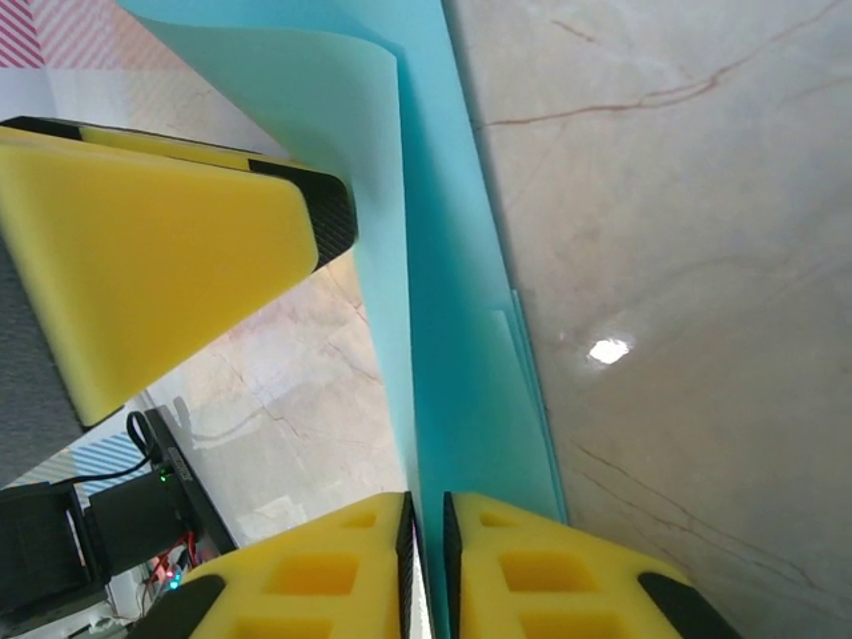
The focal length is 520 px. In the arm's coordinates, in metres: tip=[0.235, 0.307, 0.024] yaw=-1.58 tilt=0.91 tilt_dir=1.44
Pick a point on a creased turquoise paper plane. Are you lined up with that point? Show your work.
Creased turquoise paper plane: pixel (350, 80)
Where the gripper would land if it went straight down: (428, 518)
Gap right in the image ≈ -0.039 m
Gap up in the image ≈ 0.074 m
Image right, in the arm's axes = (cos(yaw), sin(yaw)) = (cos(-1.58), sin(-1.58)) = (-0.009, -1.000)
Image up, in the arm's axes = (-sin(yaw), cos(yaw)) = (1.000, -0.009)
Move = gap right * image right + gap up * image up = -0.039 * (-0.009, -1.000) + 0.074 * (1.000, -0.009) = (0.074, 0.038) m
Goal = tip + move = (0.235, 0.307) + (0.074, 0.038) = (0.309, 0.345) m
Length of the move = sqrt(0.074^2 + 0.038^2) = 0.083 m
Lined up (within 0.02 m)? 0.083 >= 0.02, so no
